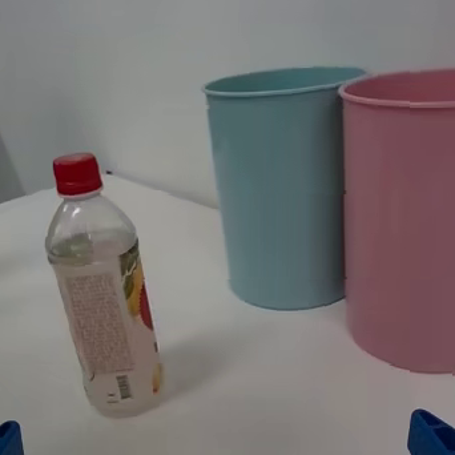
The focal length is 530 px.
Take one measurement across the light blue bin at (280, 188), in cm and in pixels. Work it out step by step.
Real span ≈ 26.8 cm
Edges: (284, 69), (284, 310)
Apparent span = 310 - 69 = 241 px
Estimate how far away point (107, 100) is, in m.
1.010
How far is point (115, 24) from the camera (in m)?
0.897
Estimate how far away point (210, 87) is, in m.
0.538
